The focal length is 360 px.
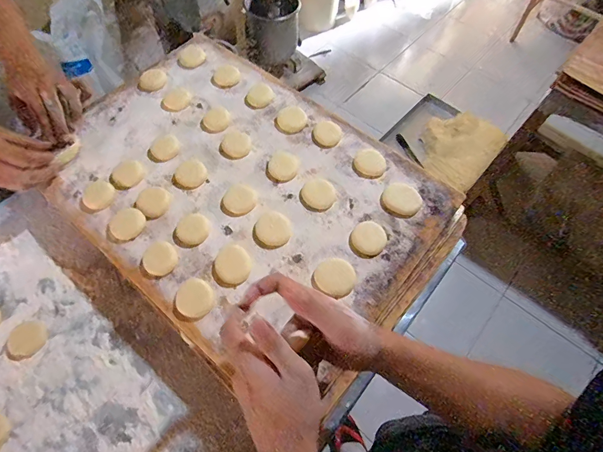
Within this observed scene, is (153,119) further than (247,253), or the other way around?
(153,119)

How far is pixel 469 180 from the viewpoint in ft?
6.621

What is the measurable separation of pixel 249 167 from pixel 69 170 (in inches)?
11.35

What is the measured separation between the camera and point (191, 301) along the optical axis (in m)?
0.470

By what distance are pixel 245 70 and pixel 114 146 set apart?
0.900 feet

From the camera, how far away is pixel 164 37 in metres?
1.645

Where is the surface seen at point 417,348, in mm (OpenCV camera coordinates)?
(121, 128, 371)

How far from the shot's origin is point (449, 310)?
998 millimetres

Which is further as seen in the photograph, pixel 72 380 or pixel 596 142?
pixel 596 142

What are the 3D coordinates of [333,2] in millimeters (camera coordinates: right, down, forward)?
(218, -1548, 2462)

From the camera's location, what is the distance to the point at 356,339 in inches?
12.86

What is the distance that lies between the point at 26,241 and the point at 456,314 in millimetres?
1001

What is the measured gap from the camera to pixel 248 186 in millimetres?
554

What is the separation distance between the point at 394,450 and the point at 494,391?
12.6cm

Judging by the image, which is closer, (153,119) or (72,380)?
(72,380)

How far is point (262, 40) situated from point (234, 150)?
1466 millimetres

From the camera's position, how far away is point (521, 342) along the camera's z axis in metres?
0.936

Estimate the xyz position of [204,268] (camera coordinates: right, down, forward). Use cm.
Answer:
(-13.5, 5.9, 49.2)

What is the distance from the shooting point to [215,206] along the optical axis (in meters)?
0.540

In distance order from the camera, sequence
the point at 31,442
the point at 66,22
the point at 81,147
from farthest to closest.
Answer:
1. the point at 66,22
2. the point at 81,147
3. the point at 31,442

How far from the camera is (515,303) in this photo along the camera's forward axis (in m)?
0.924

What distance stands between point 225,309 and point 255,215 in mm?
143

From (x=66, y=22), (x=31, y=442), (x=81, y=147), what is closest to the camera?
(x=31, y=442)
